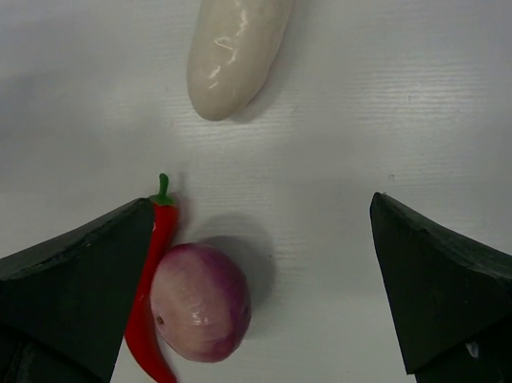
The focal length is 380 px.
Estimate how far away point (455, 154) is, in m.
0.26
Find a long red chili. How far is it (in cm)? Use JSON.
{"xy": [141, 339], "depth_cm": 28.8}
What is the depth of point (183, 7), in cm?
28.4
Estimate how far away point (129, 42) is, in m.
0.29
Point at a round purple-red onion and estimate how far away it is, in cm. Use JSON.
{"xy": [200, 299], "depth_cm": 22.5}
